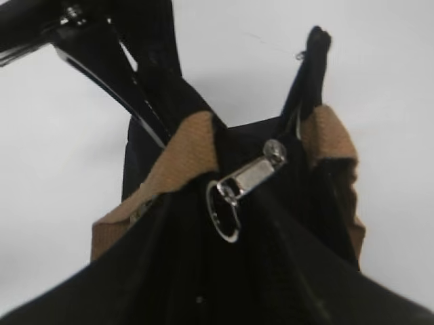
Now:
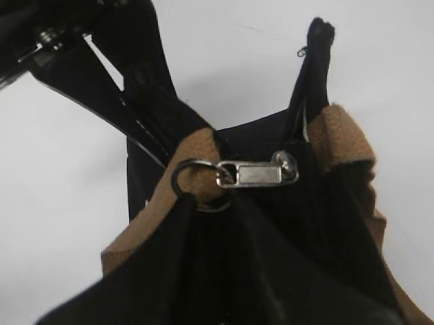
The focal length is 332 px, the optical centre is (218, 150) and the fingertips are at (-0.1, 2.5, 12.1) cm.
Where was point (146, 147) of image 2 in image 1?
[150, 126]
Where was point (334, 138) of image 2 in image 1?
[322, 134]
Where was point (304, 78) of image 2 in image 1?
[301, 80]
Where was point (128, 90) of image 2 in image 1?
[140, 70]
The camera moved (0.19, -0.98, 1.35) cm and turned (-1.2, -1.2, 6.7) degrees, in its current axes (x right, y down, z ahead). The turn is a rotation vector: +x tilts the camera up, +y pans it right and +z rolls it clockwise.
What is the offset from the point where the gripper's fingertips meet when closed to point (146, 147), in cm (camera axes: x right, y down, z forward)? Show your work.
Same point in image 1: (150, 126)
Lens distortion: small
With the camera's turn undone = (150, 126) rotated by (1.2, 1.2, -6.7) degrees = (154, 127)
Parallax in y = 127 - 147 = -20 px
Pixels from centre = 127 - 150 = -23 px
Depth = (focal length × move down - pixels from centre × move ahead) / parallax = (332 × (-0.98) - (-23) × 1.35) / (-20) = (-325.36 - (-31.05)) / (-20) = -294.31 / (-20) = 14.7 cm
Right of the camera = (x - centre x) × depth / focal length = (146 - 218) × 14.7 / 332 = -3.2 cm
Down from the camera = (y - centre y) × depth / focal length = (147 - 150) × 14.7 / 332 = -0.1 cm
Offset = (right, down, depth) - fingertips = (-3.2, -0.1, 14.7) - (-0.1, 2.5, 12.1) = (-3.1, -2.6, 2.6) cm
Between the fingers? no
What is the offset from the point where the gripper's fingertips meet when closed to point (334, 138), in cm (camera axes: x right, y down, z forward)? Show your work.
Same point in image 1: (322, 134)
Lens distortion: small
With the camera's turn undone = (322, 134) rotated by (1.2, 1.2, -6.7) degrees = (327, 114)
Parallax in y = 114 - 138 = -24 px
Pixels from centre = 114 - 150 = -36 px
Depth = (focal length × move down - pixels from centre × move ahead) / parallax = (332 × (-0.98) - (-36) × 1.35) / (-24) = (-325.36 - (-48.6)) / (-24) = -276.76 / (-24) = 11.5 cm
Right of the camera = (x - centre x) × depth / focal length = (334 - 218) × 11.5 / 332 = 4.0 cm
Down from the camera = (y - centre y) × depth / focal length = (138 - 150) × 11.5 / 332 = -0.4 cm
Offset = (right, down, depth) - fingertips = (4.0, -0.4, 11.5) - (-0.1, 2.5, 12.1) = (4.1, -2.9, -0.6) cm
Between the fingers? no
